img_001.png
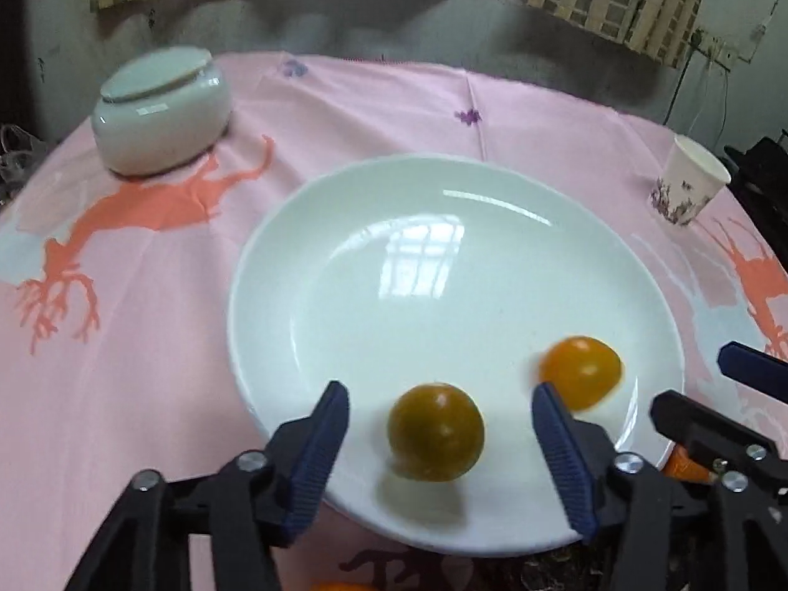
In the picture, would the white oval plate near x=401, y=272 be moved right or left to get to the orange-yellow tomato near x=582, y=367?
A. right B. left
A.
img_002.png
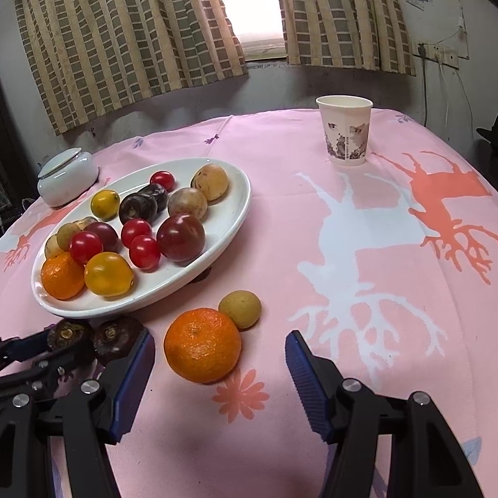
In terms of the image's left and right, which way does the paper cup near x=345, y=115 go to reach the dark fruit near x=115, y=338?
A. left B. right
A.
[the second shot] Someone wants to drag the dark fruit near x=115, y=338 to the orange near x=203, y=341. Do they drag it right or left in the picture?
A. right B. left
A.
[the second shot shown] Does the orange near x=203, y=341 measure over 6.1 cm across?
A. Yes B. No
B.
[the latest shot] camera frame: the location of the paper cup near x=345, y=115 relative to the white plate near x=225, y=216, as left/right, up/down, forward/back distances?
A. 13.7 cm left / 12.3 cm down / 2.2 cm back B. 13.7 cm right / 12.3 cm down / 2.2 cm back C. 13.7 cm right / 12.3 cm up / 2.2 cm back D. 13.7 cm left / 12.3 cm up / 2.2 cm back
C.
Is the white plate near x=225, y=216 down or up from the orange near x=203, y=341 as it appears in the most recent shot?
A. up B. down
A.
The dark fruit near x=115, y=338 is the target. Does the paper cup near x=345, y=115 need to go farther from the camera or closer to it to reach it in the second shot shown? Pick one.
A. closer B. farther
A.
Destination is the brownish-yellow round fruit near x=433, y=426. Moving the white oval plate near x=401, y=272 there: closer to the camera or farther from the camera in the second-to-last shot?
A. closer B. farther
A.
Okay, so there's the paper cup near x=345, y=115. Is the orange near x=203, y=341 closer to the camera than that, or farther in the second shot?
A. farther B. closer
B.
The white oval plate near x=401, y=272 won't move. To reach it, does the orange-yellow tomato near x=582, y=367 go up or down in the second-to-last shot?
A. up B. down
A.
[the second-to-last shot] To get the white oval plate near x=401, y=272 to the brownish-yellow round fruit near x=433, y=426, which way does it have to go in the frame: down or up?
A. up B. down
B.
